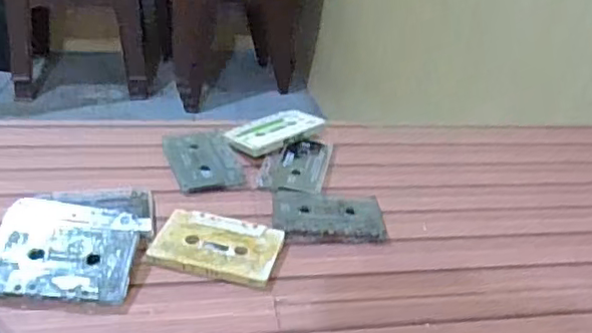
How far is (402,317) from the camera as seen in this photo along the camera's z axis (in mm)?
471

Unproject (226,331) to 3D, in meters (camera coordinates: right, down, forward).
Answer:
(-0.050, 0.118, 0.436)

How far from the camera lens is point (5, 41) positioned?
7.689 ft

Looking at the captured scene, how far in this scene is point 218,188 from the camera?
23.03 inches

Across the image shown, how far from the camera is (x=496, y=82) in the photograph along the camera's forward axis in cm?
122.7

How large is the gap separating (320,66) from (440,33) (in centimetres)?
106.6

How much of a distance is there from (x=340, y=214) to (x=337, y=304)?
104 mm

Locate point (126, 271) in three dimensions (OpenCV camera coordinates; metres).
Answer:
(-0.126, 0.078, 0.454)

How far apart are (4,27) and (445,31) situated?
174.0 centimetres

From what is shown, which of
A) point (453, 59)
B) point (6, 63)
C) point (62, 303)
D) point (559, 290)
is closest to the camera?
point (62, 303)

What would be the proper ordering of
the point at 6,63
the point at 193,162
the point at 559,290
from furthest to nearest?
1. the point at 6,63
2. the point at 193,162
3. the point at 559,290

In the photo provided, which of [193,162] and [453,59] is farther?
[453,59]

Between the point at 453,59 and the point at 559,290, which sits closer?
the point at 559,290

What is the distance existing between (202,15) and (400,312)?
197.4cm

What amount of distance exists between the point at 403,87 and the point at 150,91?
1.243 m

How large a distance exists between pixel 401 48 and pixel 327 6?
0.849 meters

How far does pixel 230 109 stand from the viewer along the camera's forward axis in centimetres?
244.8

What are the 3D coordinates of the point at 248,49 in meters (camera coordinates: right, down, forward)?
(-0.223, -0.548, 2.853)

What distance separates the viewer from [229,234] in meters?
0.513

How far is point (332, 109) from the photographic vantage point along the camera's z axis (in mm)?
2392

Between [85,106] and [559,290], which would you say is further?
[85,106]

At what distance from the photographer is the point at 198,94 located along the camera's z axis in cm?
235.1

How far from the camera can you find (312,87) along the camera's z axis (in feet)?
8.455
